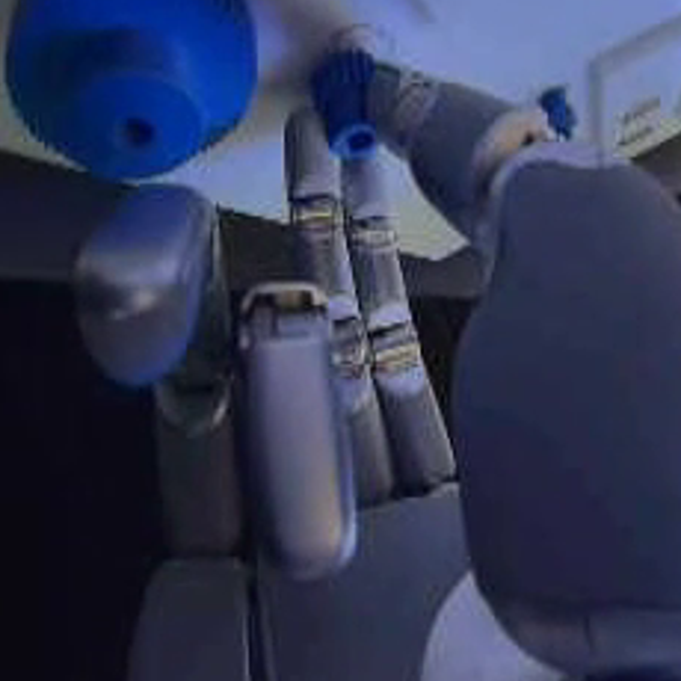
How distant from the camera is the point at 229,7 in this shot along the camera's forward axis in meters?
0.077

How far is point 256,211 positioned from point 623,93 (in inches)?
7.31

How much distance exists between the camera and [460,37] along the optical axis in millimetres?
107

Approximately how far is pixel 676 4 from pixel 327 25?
0.139 meters

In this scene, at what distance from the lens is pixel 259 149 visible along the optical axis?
0.459ft

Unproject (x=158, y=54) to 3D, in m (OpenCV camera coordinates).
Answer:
(-0.041, -0.045, 0.074)

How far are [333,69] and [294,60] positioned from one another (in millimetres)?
12

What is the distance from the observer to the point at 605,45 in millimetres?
118

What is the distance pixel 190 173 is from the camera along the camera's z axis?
0.140 m

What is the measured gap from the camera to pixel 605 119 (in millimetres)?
171

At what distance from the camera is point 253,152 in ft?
0.459

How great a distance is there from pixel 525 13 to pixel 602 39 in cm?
4.8

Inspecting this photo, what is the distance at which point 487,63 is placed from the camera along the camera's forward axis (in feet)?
0.397

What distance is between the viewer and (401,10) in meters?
0.094

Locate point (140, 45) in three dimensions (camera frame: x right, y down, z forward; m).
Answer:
(-0.045, -0.046, 0.072)

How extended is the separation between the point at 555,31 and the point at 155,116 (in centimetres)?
12.8

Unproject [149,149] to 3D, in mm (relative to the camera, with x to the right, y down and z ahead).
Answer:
(-50, -35, 93)
